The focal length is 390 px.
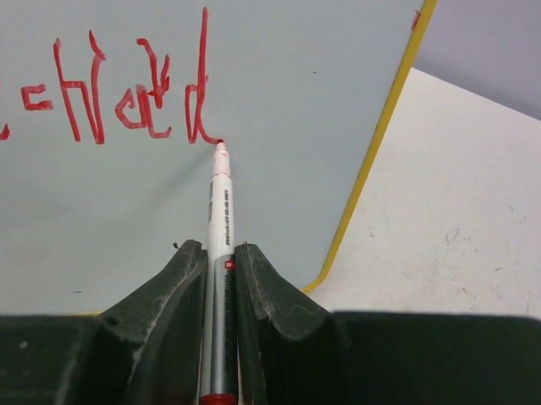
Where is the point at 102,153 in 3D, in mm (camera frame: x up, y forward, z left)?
(24, 180, 82)

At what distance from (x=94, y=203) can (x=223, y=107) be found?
87 millimetres

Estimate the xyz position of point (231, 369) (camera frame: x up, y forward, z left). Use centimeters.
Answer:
(-4.4, 10.1, 1.0)

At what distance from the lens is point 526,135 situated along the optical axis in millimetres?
510

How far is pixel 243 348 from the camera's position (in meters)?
0.093

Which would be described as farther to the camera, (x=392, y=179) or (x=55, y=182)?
(x=392, y=179)

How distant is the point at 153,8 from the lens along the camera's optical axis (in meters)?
0.146

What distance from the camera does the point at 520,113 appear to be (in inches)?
20.96

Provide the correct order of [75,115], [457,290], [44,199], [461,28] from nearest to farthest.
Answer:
[75,115] < [44,199] < [457,290] < [461,28]

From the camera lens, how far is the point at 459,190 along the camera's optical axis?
429mm

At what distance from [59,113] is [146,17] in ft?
0.192

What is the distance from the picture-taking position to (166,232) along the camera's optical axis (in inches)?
8.74

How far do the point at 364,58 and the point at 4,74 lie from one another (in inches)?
6.17

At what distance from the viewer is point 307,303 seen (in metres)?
0.085

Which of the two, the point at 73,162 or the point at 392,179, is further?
the point at 392,179

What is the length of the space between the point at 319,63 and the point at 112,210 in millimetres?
130

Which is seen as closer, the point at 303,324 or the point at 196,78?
the point at 303,324

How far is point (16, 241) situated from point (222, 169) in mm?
130

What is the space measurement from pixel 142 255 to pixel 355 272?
19.1 cm

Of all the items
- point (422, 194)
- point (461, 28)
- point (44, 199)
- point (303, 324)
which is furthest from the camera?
point (461, 28)

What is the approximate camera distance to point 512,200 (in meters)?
0.441

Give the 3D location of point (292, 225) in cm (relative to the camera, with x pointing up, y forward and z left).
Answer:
(-1.4, 23.9, -1.3)

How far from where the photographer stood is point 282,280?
0.100 meters
